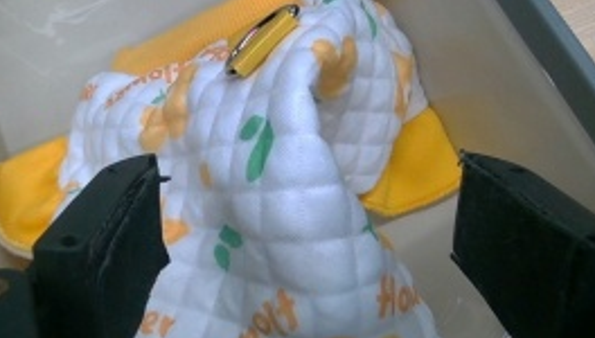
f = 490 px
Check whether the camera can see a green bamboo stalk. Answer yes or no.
No.
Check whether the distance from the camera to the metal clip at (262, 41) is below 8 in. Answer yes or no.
Yes.
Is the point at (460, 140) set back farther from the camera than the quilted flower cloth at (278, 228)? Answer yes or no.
Yes.
